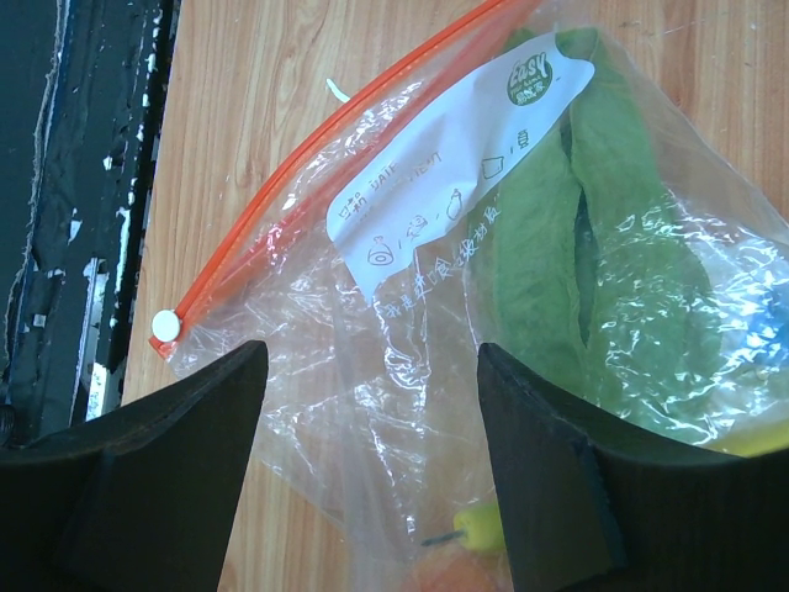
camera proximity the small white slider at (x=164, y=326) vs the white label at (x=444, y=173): The white label
